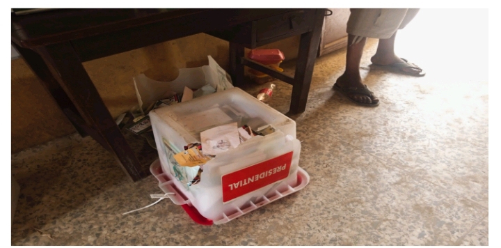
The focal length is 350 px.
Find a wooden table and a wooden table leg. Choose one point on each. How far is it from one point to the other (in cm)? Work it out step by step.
Wooden table: at (147, 28), depth: about 98.7 cm
Wooden table leg: at (90, 103), depth: about 102.1 cm
Offset in the image plane: about 27.9 cm
Depth offset = 102.1 - 98.7 = 3.4 cm
Straight-line distance = sqrt(offset in the image plane^2 + depth offset^2) = sqrt(27.9^2 + 3.4^2) = 28.1 cm
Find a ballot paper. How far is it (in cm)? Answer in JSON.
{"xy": [220, 138], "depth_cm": 107.9}
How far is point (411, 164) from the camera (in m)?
1.354
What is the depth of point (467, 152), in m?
1.416
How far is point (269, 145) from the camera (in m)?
1.059
